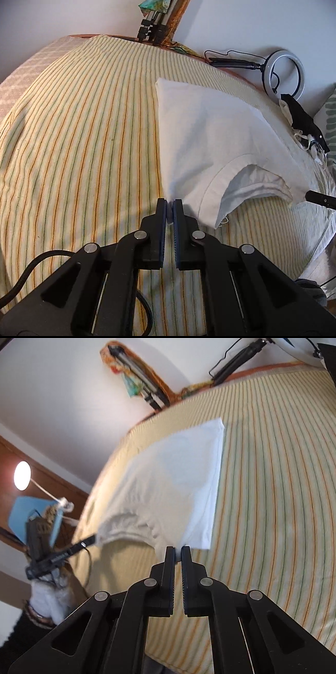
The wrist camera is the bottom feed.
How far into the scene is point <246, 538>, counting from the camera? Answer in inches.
5.3
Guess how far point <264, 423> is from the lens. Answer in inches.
6.7
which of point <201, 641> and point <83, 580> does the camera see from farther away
point <83, 580>
